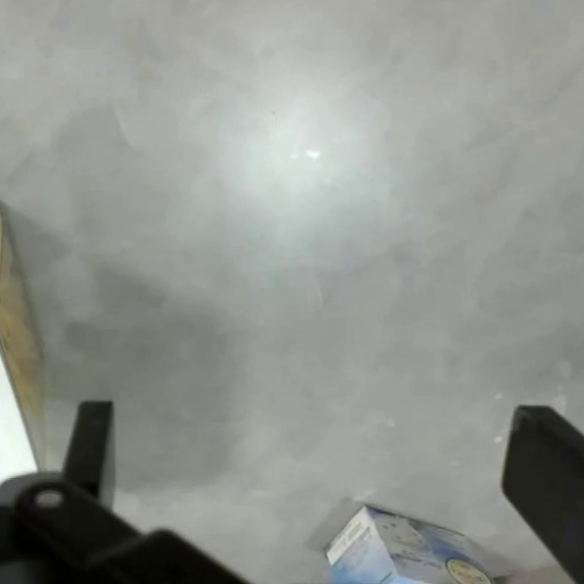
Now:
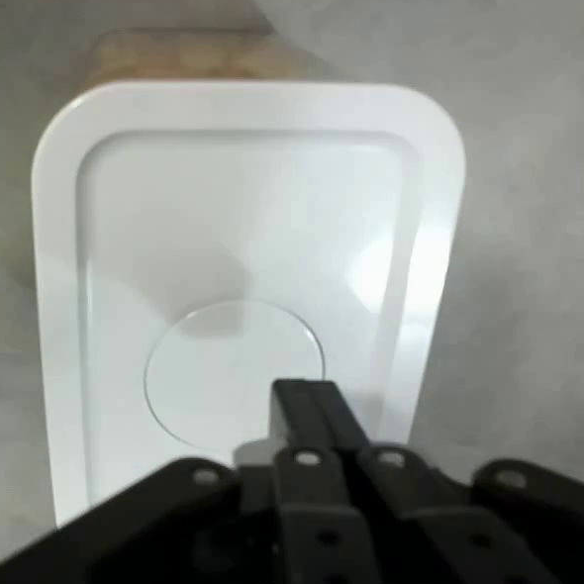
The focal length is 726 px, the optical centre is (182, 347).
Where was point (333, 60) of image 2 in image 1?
[30, 200]
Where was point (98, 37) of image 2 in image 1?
out of view
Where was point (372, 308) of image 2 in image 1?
out of view
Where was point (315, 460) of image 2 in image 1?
on the gripper
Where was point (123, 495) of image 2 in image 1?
on the gripper
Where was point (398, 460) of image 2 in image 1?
on the gripper
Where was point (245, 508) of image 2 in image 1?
on the gripper
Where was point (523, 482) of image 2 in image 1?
on the gripper
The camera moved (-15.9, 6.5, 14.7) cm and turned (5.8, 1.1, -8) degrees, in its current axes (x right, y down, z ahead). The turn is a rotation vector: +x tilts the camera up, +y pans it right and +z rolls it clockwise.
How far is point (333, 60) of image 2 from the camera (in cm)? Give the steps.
Same point in image 1: (30, 200)
Lens distortion: small
Without the rotation = (30, 200) rotated by (-5.8, -1.1, 8) degrees = (35, 254)
Parallax in x = 35 - 333 = -298 px
Pixels from centre = 35 - 182 = -147 px
Depth = (focal length × move right - pixels from centre × move ahead) / parallax = (726 × (-15.9) - (-147) × 14.7) / (-298) = (-11543.4 - (-2160.9)) / (-298) = -9382.5 / (-298) = 31.5 cm
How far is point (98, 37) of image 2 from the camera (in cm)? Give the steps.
Same point in image 1: out of view, so can't triangulate
Depth by eye ≈ 30.4 cm
